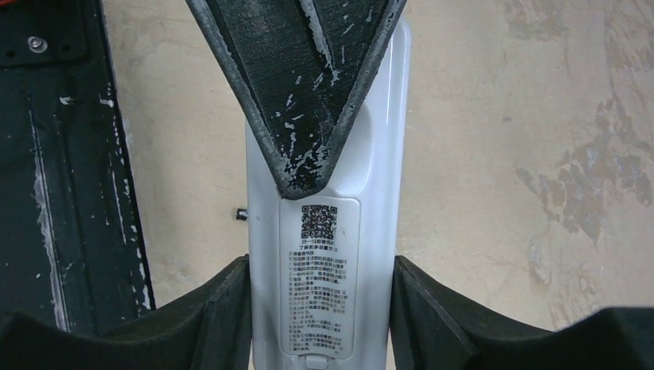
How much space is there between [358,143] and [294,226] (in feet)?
0.101

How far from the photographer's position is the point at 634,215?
16.17 inches

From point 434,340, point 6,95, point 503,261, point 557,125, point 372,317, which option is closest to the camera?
point 434,340

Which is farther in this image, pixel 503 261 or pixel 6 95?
pixel 503 261

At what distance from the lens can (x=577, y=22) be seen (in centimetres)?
43.4

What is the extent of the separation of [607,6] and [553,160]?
0.216 m

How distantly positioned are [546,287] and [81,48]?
19.16 inches

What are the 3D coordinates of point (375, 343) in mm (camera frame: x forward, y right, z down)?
(123, 16, 52)

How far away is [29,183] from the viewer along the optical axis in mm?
296

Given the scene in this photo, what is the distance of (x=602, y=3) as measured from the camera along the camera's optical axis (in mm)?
446

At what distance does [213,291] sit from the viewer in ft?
0.312

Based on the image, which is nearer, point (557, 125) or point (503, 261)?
point (503, 261)

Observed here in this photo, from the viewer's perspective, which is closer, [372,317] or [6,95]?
[372,317]

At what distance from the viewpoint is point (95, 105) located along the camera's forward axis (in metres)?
0.318

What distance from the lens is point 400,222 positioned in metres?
0.358

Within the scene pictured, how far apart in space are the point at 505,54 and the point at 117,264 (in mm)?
432

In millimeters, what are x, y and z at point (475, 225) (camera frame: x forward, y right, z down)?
(372, 147, 40)

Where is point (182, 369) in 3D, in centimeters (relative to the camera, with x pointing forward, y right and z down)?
(6.1, -2.3, 3.0)

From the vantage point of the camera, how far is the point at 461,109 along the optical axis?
1.273 ft

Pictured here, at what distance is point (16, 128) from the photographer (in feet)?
0.985

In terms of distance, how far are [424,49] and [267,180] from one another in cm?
33.3

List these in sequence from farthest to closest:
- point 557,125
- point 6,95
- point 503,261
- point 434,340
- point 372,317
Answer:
point 557,125 > point 503,261 > point 6,95 > point 372,317 > point 434,340

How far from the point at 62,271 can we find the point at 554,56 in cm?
52.8
